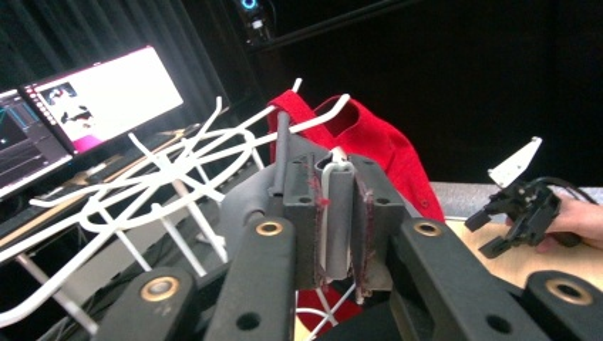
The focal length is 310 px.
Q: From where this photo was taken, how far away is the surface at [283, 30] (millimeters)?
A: 1446
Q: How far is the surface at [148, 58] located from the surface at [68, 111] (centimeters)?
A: 47.3
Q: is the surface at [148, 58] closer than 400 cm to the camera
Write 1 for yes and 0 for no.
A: 1
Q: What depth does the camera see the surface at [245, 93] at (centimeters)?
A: 159.0
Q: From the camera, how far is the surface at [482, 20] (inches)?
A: 40.8
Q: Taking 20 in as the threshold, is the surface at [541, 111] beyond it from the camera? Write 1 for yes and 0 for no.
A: 1
